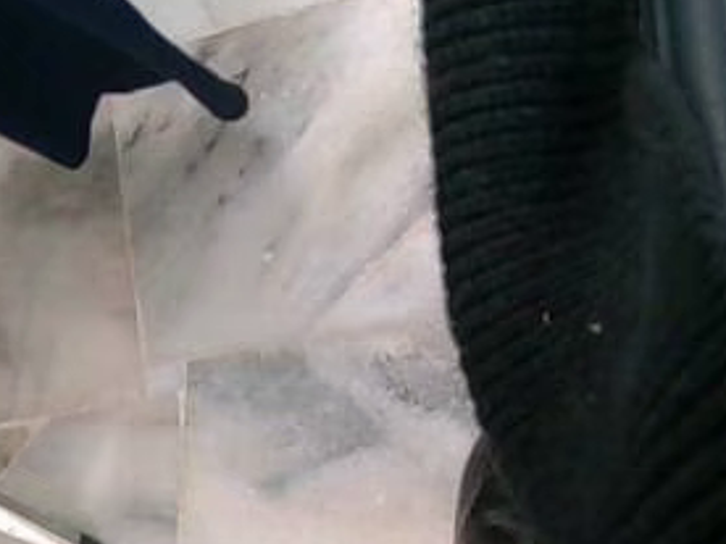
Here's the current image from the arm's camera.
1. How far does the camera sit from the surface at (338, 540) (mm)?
Somewhere near 807 mm.
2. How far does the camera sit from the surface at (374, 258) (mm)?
Somewhere near 868 mm.
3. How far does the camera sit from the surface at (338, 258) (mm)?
Somewhere near 884 mm.
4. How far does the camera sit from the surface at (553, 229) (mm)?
Somewhere near 65 mm.
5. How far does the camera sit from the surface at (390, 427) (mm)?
Somewhere near 817 mm.
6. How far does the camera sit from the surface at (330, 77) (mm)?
Somewhere near 945 mm.
